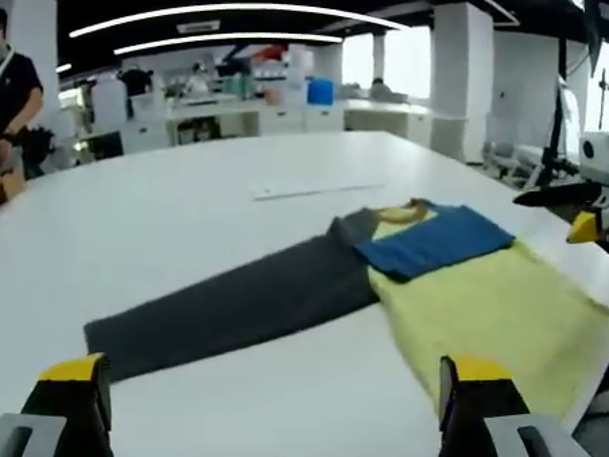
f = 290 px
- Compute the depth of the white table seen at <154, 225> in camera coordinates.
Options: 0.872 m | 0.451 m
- 0.451 m
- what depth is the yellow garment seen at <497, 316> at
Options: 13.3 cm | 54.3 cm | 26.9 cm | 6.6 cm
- 26.9 cm
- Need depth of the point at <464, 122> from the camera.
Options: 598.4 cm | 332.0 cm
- 332.0 cm
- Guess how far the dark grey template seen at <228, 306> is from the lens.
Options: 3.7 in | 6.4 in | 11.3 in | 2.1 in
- 11.3 in
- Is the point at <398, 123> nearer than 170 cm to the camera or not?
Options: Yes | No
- No
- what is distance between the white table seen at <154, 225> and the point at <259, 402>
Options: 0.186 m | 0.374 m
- 0.374 m
